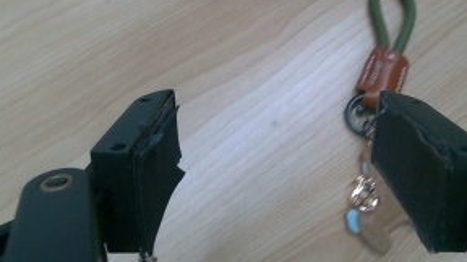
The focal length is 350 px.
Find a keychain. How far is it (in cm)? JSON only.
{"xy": [375, 215], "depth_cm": 18.9}
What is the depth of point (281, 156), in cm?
20.1
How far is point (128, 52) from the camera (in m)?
0.221
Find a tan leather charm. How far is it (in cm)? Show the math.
Location: (385, 71)
Endpoints: (362, 71), (401, 86)
Span in the image = √((401 - 362)² + (86 - 71)²) = 42 px
Actual span ≈ 2.5 cm
Depth = focal length × actual span / span in the image = 350 × 2.5 / 42 = 20.8 cm
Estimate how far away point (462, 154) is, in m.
0.074
